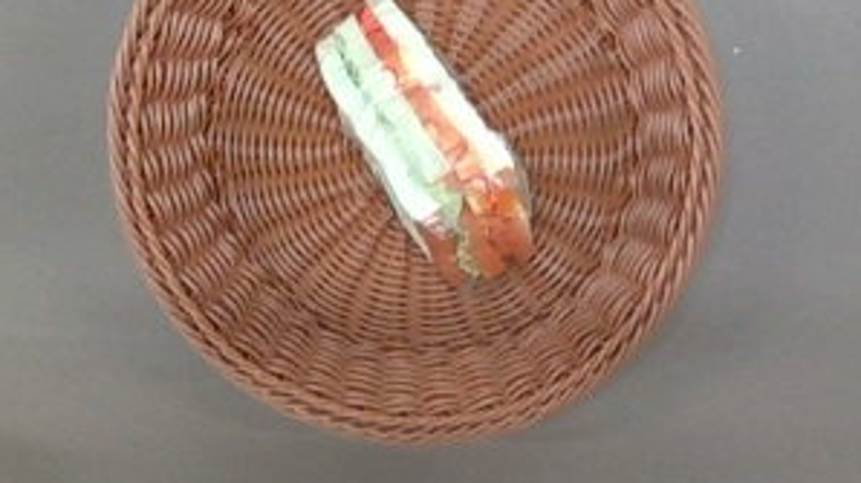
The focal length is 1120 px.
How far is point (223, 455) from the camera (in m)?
0.628
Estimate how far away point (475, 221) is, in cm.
47.0
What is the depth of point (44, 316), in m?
0.616
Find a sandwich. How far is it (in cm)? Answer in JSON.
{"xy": [423, 137], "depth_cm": 47.8}
